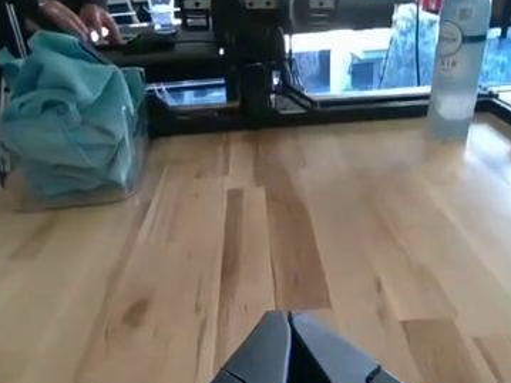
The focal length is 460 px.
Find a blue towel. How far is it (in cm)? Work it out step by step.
Pixel: (70, 120)
Edge pixels: (71, 37), (71, 192)
Span in pixels = 192 - 37 = 155 px
True span ≈ 16.9 cm
Distance = focal length · true span / span in pixels = 460 · 16.9 / 155 = 50.2 cm
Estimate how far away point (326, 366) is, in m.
0.076
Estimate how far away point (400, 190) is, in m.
0.514
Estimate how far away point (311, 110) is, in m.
0.735
